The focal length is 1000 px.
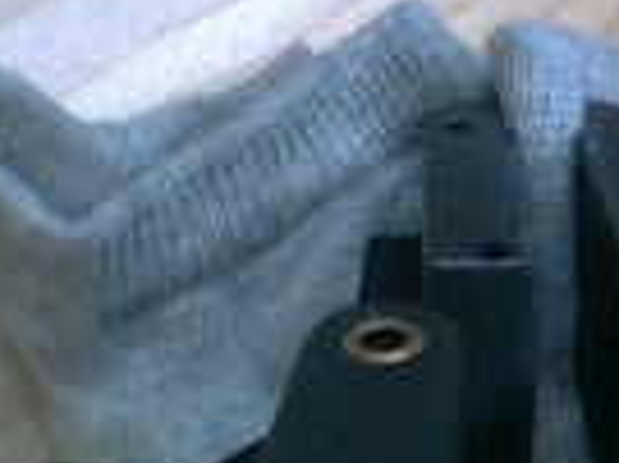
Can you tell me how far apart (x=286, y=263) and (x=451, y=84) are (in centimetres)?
2.7

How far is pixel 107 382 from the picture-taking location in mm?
94

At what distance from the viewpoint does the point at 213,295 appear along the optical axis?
0.321 feet

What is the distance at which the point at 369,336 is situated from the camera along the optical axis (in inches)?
2.85

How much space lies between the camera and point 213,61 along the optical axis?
0.436 feet

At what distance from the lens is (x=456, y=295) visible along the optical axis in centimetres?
7.7

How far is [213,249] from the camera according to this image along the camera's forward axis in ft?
0.32

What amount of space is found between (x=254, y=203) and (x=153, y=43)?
0.04 meters

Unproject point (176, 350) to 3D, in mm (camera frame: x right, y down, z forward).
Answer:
(-12, 11, 96)

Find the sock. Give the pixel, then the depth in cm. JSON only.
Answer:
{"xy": [162, 199], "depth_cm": 9.7}

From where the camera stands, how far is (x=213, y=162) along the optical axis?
0.10 m

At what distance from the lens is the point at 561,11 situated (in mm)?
153

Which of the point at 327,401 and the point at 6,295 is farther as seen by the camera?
the point at 6,295

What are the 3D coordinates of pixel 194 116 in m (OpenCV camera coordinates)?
(-0.013, -0.014, 0.121)

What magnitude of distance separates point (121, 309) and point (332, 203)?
2.3cm
